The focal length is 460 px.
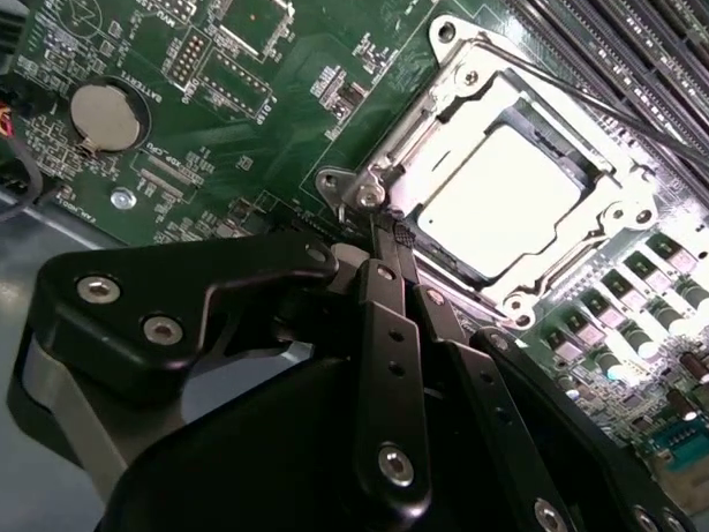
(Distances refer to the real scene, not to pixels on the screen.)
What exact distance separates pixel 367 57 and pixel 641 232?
11.4 cm

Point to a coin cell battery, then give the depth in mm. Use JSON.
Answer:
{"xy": [105, 117], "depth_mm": 133}

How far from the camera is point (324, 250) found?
0.387 feet

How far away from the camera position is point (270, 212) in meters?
0.155

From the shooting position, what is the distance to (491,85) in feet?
0.423

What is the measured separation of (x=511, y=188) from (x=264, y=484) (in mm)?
116

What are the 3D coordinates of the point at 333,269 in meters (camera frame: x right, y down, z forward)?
(-0.005, 0.001, 0.114)

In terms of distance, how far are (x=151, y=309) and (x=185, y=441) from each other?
2.3 centimetres

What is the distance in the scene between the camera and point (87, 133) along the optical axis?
0.445ft

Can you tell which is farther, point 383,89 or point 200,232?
point 200,232

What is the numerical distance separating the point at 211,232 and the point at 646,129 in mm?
144

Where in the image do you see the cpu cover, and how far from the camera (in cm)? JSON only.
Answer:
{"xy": [443, 119], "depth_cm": 13.5}

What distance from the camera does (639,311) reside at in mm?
180

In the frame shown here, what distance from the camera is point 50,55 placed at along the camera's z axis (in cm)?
12.9

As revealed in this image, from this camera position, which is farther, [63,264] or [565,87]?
[565,87]

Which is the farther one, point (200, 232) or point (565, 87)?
point (200, 232)

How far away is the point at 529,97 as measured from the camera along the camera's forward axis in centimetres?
13.5

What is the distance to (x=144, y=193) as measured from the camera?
151mm

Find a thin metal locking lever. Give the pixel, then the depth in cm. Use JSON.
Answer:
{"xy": [600, 105], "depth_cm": 13.8}

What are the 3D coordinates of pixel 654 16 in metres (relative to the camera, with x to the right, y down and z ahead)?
(0.082, -0.069, 0.125)

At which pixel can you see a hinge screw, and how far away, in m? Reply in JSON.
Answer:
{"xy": [370, 195], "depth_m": 0.147}
